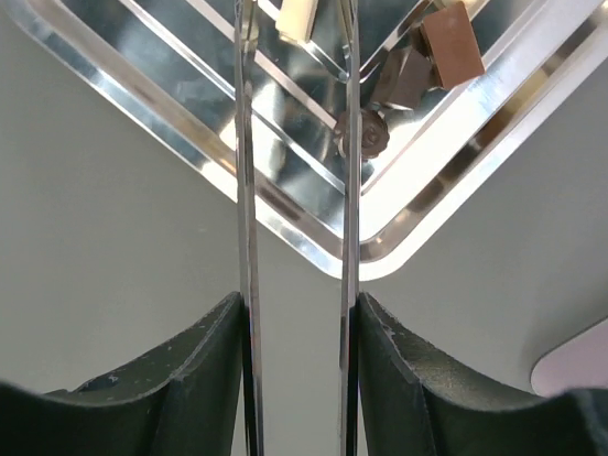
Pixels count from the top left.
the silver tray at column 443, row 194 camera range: 24.3 centimetres
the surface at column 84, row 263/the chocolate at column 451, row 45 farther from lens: the surface at column 84, row 263
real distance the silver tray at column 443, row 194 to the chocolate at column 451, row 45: 7.7 centimetres
